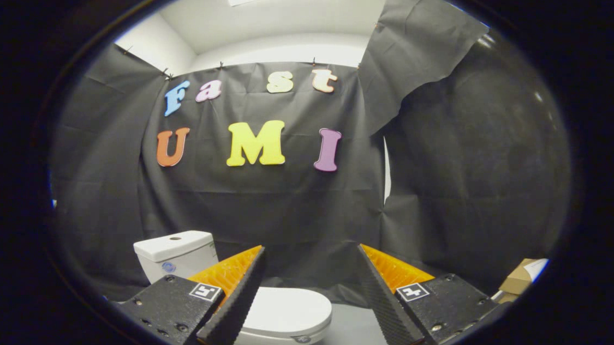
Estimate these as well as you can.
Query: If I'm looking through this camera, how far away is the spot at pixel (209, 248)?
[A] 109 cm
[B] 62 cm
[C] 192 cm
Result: B
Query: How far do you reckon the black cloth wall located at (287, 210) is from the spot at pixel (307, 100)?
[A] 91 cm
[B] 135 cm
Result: A
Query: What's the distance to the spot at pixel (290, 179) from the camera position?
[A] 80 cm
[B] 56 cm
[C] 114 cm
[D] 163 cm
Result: C
